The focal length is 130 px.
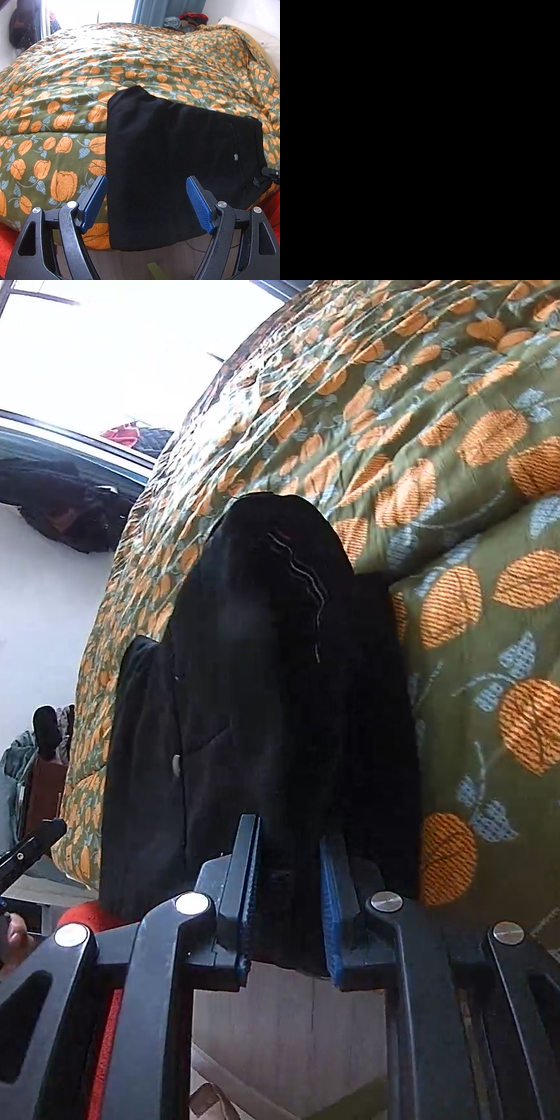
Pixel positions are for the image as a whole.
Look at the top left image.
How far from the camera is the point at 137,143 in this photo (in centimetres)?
18.6

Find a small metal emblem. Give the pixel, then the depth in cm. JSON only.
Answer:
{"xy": [256, 182], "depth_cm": 18.3}

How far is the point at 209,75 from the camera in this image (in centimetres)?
48.4

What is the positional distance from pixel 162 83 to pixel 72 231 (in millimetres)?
421

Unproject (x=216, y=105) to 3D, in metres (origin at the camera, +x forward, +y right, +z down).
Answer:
(0.359, 0.241, -0.111)

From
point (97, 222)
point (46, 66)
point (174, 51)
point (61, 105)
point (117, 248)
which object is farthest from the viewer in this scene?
point (174, 51)

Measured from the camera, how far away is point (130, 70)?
0.40 meters

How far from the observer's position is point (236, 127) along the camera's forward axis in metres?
0.22

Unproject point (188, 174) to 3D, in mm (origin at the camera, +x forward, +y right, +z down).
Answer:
(184, 71, 51)

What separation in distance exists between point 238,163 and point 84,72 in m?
0.47

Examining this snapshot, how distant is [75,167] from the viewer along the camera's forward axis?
0.19m

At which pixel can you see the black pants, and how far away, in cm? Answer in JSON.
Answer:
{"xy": [169, 155], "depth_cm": 18.8}

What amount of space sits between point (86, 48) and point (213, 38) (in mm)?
967

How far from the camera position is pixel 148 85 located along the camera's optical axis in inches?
14.46

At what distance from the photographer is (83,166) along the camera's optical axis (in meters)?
0.19

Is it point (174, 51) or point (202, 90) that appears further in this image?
point (174, 51)

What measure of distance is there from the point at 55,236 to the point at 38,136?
188mm

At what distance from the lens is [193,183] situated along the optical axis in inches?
3.85

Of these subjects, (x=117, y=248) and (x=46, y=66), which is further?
(x=46, y=66)
